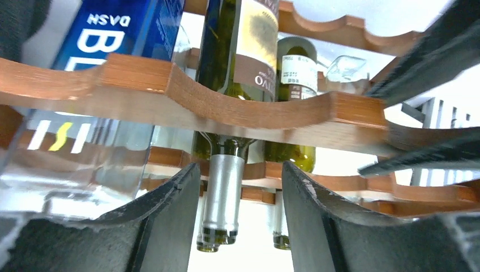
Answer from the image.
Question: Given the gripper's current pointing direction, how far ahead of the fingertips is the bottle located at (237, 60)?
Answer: 0.091 m.

